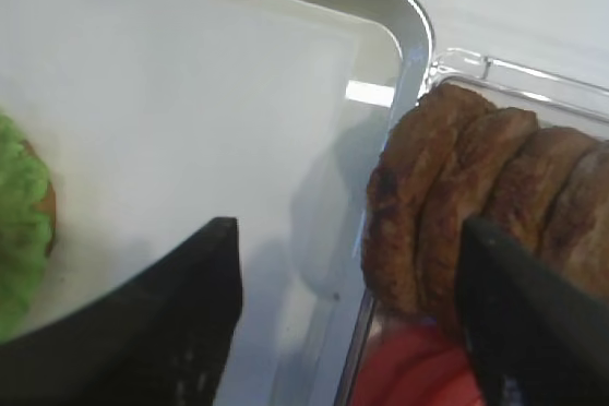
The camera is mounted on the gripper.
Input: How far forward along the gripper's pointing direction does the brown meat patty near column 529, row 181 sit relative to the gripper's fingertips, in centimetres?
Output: 6.0
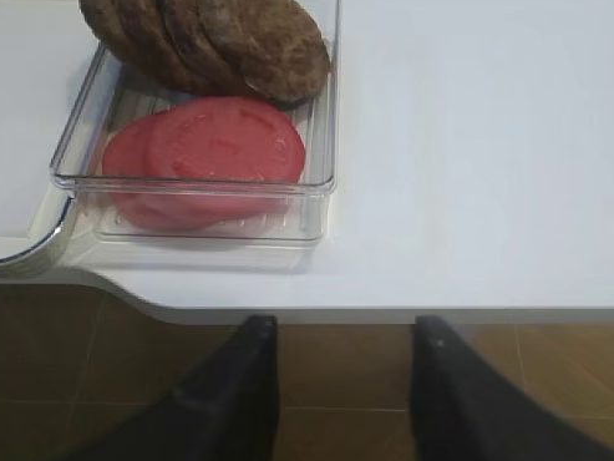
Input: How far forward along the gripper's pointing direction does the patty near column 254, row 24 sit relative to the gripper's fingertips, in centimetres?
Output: 27.4
